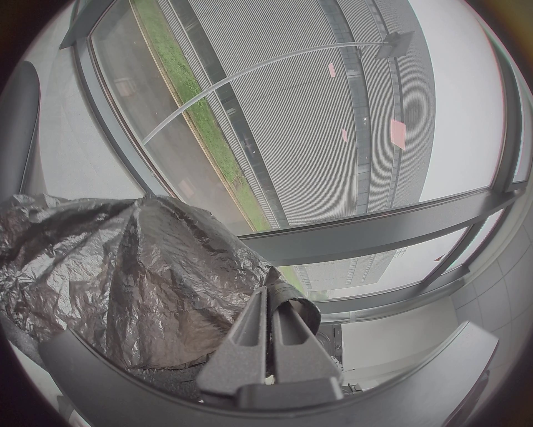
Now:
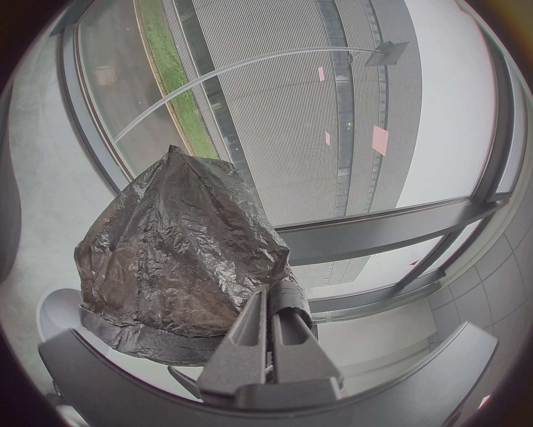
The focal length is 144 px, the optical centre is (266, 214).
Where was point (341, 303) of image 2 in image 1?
[365, 302]
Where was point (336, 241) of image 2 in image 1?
[362, 238]
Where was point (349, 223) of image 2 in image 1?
[369, 220]
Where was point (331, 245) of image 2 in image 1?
[357, 241]
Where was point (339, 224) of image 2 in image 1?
[363, 221]
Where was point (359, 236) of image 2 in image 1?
[383, 231]
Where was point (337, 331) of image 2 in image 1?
[361, 332]
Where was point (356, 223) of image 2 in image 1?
[379, 219]
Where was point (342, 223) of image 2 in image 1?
[366, 219]
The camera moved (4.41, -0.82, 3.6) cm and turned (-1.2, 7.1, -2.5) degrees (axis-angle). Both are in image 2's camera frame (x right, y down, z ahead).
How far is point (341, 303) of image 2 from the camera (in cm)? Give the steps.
In image 1: (365, 302)
Lens distortion: too large to triangulate
Depth ≈ 164.2 cm
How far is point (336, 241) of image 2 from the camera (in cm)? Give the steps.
In image 1: (362, 238)
Lens distortion: too large to triangulate
Depth ≈ 55.3 cm
